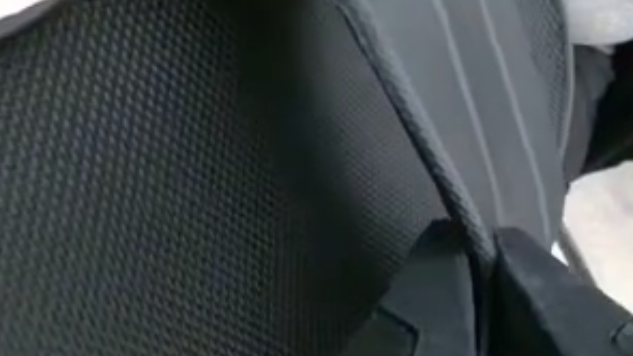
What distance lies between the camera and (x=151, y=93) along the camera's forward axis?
149 millimetres

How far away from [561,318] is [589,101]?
84.4 cm

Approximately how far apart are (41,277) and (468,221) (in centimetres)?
8.5

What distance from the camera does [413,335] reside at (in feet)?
0.228

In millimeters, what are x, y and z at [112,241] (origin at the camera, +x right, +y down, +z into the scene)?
(-39, 12, 146)

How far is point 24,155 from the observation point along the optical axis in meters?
0.140

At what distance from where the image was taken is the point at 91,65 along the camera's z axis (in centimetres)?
14.4

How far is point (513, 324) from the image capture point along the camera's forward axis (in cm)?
8.3

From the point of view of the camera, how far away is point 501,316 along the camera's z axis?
3.47 inches

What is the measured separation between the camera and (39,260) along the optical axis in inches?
5.56

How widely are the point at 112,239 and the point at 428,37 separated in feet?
0.249

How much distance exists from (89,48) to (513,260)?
0.096 meters

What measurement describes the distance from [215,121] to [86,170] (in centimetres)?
2.8

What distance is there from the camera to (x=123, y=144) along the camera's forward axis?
5.78 inches

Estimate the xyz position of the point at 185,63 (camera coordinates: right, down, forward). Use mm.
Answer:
(-27, -25, 152)

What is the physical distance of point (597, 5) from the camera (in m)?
0.766

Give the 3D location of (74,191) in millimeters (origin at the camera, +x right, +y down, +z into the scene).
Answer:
(-46, 2, 143)
